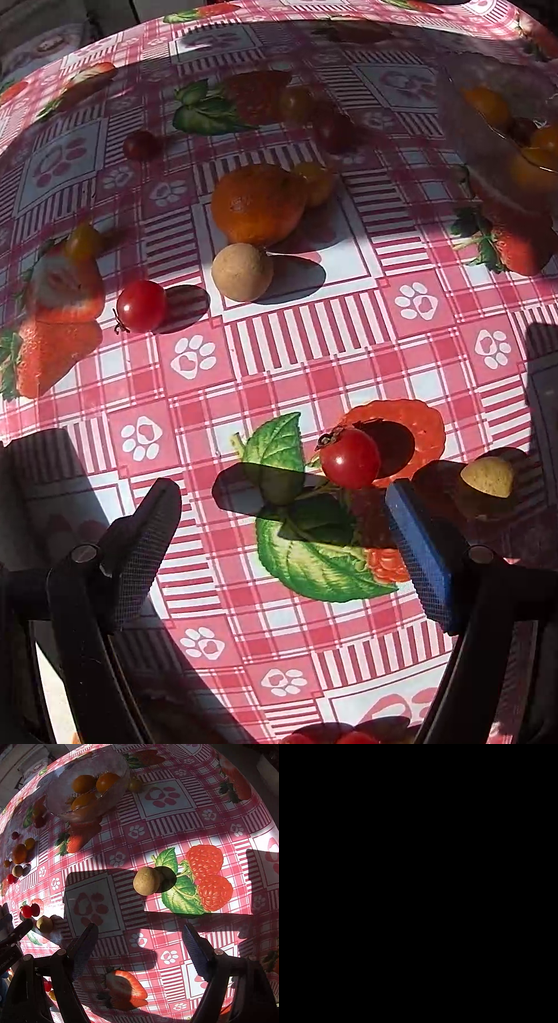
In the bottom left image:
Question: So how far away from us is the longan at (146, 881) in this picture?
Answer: Close to 118 millimetres.

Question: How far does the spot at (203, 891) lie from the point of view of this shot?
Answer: I'd estimate 130 millimetres.

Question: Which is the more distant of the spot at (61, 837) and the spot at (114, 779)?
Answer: The spot at (61, 837) is the more distant one.

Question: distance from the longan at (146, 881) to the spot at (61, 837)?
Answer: Approximately 151 millimetres.

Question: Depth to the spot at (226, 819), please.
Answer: Around 127 millimetres.

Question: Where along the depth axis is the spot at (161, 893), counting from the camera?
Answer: 138 millimetres.

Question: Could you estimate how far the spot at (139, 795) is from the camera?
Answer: I'd say 154 millimetres.

